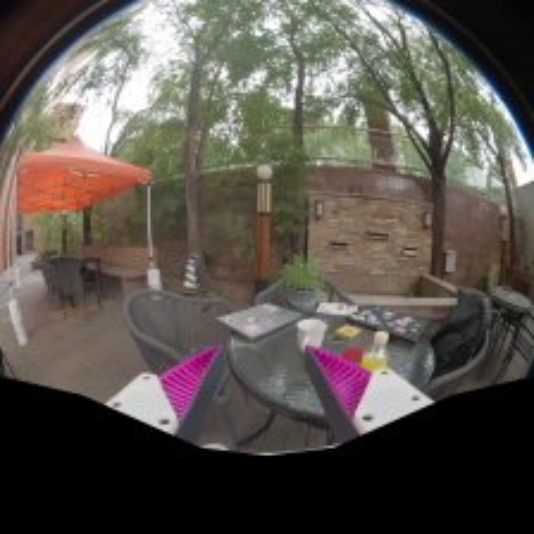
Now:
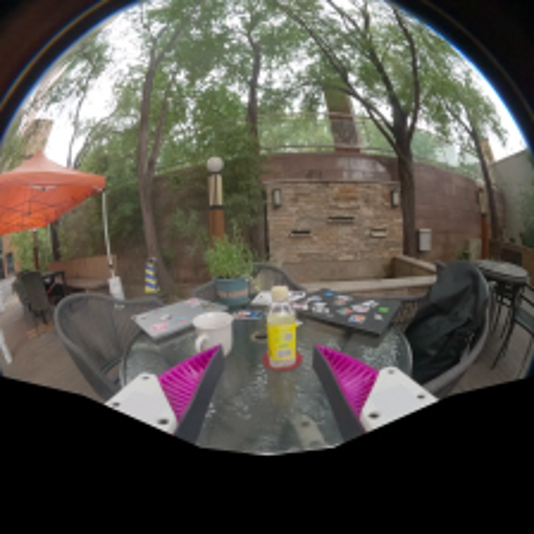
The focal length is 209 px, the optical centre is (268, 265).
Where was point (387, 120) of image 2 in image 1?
[424, 140]
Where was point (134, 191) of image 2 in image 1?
[178, 188]
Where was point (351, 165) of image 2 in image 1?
[389, 183]
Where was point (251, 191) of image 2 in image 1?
[298, 202]
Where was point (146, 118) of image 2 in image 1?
[194, 116]
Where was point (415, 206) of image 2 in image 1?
[445, 228]
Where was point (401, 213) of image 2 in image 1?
[432, 234]
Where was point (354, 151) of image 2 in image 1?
[391, 169]
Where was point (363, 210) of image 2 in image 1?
[397, 229]
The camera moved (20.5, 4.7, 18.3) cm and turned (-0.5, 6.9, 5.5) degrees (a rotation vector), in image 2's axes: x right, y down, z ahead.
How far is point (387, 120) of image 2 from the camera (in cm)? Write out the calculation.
Same point in image 1: (424, 140)
Lens distortion: too large to triangulate
Depth by eye ≈ 251.5 cm
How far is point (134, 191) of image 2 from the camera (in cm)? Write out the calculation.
Same point in image 1: (178, 188)
Lens distortion: too large to triangulate
Depth by eye ≈ 281.8 cm
